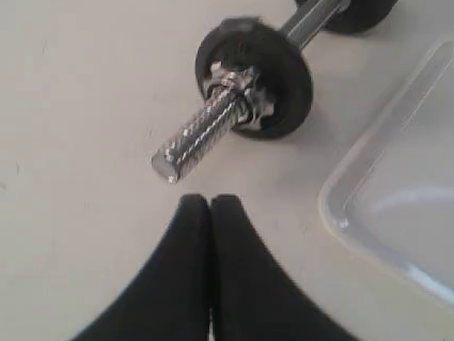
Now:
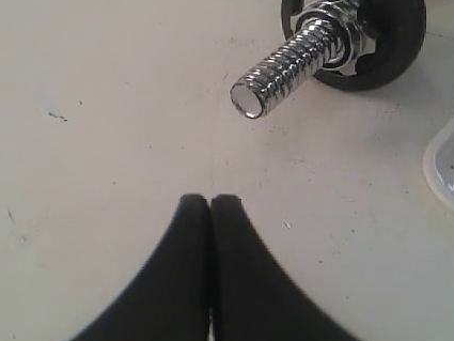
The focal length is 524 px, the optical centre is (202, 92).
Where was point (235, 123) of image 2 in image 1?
[159, 184]
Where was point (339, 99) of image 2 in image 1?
[250, 149]
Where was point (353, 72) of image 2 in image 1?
[259, 127]
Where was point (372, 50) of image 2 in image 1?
[271, 112]
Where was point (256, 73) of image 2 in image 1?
[172, 146]
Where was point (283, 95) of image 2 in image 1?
[197, 160]
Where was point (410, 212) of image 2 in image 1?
[308, 248]
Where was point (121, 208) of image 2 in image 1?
[63, 273]
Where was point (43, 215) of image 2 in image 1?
out of view
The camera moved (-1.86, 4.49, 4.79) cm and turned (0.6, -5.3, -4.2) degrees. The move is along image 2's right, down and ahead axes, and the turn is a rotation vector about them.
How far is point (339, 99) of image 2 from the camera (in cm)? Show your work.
In image 1: (250, 149)
Lens distortion: small
With the camera's turn undone = (250, 149) rotated by (-0.6, 5.3, 4.2) degrees = (295, 161)
Parallax in y = 161 - 99 = 62 px
Pixels from centre = 161 - 92 = 69 px
Depth = (focal length * move down - pixels from centre * move ahead) / parallax = (524 * 4.49 - 69 * 4.79) / 62 = (2352.76 - 330.51) / 62 = 2022.25 / 62 = 32.6 cm
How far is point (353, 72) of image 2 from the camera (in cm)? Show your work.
In image 1: (259, 127)
Lens distortion: small
With the camera's turn undone = (259, 127) rotated by (-0.6, 5.3, 4.2) degrees = (306, 139)
Parallax in y = 139 - 72 = 67 px
Pixels from centre = 139 - 92 = 47 px
Depth = (focal length * move down - pixels from centre * move ahead) / parallax = (524 * 4.49 - 47 * 4.79) / 67 = (2352.76 - 225.13) / 67 = 2127.63 / 67 = 31.8 cm
